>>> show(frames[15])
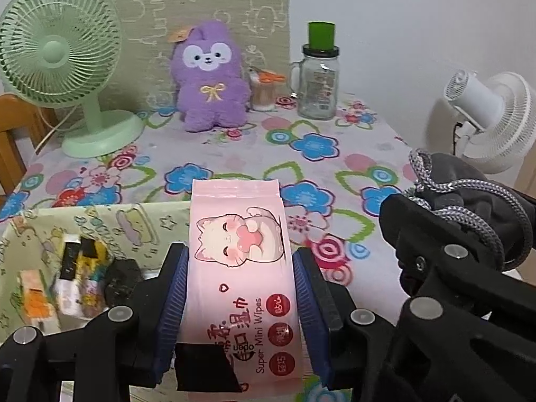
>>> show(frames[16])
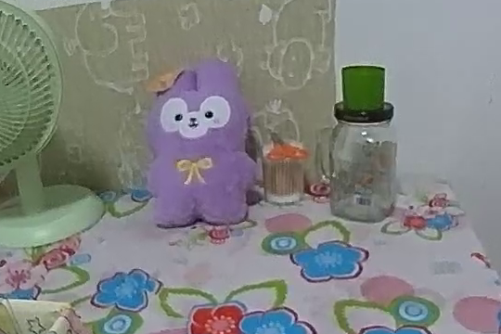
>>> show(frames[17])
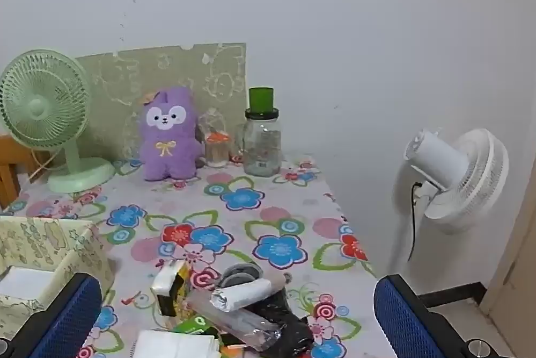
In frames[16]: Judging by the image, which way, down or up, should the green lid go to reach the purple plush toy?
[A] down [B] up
A
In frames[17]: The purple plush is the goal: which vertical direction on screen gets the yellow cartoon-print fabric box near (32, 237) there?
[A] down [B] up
B
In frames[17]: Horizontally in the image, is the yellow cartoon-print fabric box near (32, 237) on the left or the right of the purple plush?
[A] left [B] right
A
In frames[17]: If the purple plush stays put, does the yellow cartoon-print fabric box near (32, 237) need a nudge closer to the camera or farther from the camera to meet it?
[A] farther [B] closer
A
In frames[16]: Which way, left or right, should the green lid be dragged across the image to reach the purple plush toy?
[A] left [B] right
A
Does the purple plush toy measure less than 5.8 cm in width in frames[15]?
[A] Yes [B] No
B
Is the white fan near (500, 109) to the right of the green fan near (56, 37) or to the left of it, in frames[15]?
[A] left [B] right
B
